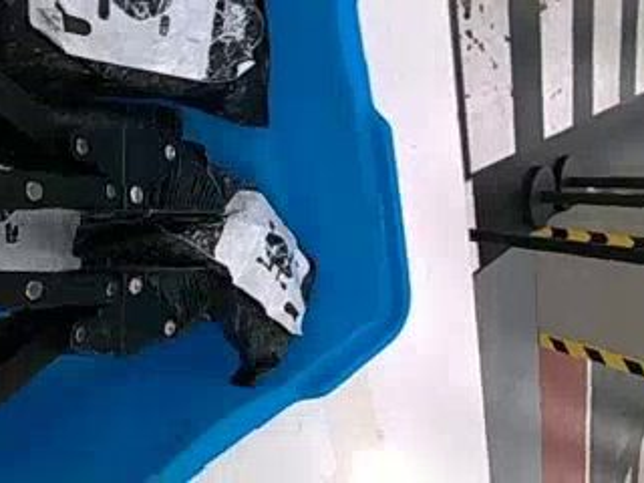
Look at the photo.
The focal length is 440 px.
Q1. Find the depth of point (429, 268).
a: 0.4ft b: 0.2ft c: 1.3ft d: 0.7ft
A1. c

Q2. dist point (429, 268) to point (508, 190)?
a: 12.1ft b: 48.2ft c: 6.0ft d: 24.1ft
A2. c

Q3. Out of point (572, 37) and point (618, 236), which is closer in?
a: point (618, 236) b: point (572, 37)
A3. a

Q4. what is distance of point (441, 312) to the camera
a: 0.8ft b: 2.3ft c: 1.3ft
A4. c

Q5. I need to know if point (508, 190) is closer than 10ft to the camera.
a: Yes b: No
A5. a

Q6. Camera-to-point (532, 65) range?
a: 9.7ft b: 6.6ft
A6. b

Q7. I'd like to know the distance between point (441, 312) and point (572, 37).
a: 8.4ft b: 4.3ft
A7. a

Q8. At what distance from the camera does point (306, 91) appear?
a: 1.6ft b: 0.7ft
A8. b

